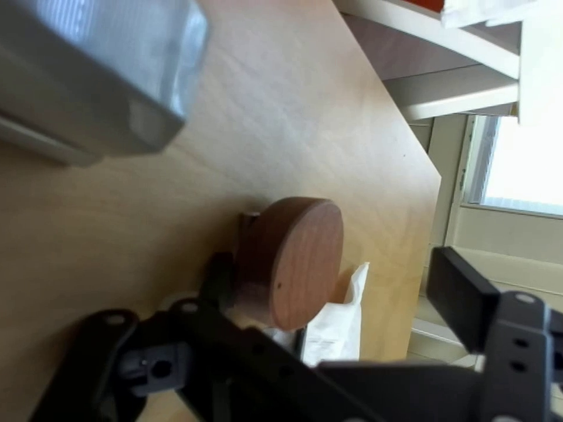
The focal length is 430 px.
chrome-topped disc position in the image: Not in frame.
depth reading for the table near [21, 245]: 0.094 meters.
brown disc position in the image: [307, 266]
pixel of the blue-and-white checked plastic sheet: No blue-and-white checked plastic sheet in view.
